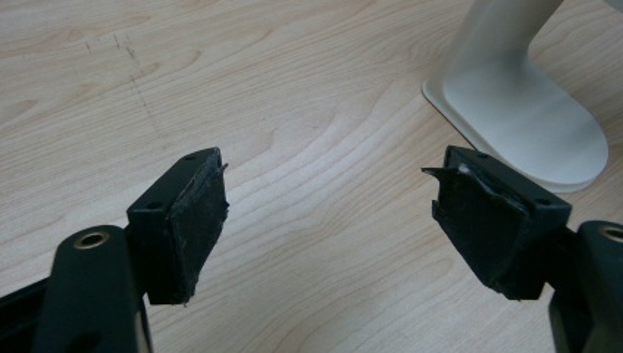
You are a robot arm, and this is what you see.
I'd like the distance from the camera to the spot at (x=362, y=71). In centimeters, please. 26.5 cm
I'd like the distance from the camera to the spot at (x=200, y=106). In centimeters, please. 22.9 cm
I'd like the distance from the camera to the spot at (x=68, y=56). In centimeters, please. 23.9 cm
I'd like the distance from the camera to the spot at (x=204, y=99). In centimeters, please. 23.3 cm
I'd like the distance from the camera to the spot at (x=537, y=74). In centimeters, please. 26.6 cm
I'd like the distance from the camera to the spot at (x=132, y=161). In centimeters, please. 20.2 cm
